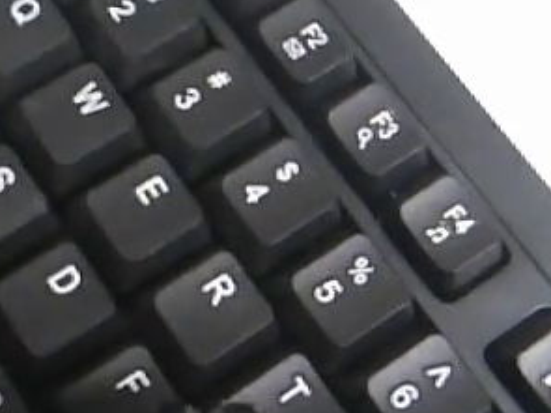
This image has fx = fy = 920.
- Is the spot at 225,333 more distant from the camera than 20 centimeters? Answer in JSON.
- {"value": false}
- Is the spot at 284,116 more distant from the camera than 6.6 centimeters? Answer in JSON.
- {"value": true}
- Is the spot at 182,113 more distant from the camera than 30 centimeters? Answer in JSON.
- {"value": false}
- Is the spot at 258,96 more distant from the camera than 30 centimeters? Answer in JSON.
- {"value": false}
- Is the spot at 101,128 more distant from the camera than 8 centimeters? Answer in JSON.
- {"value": true}
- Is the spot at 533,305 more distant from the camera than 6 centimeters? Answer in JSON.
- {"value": true}
